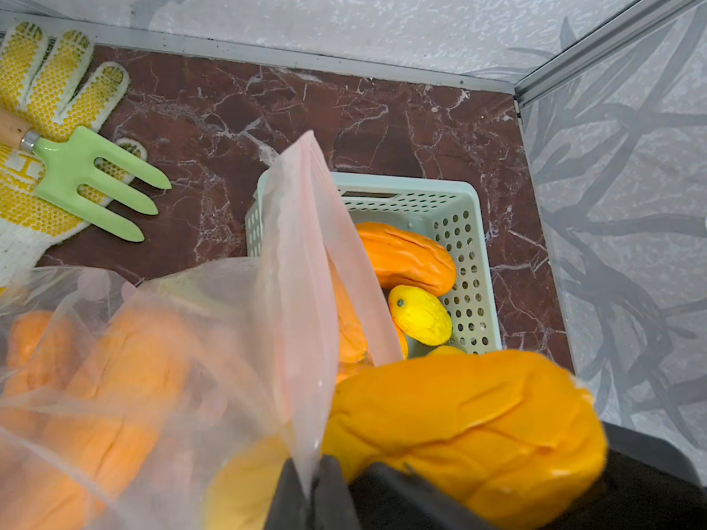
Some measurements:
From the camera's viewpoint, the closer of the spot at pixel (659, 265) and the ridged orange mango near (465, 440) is the ridged orange mango near (465, 440).
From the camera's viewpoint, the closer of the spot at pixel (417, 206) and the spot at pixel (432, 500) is the spot at pixel (432, 500).
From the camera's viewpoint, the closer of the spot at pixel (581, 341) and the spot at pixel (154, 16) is the spot at pixel (154, 16).
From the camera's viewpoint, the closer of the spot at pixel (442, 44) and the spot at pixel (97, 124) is the spot at pixel (97, 124).
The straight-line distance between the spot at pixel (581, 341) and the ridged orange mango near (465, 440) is 26.6 in.
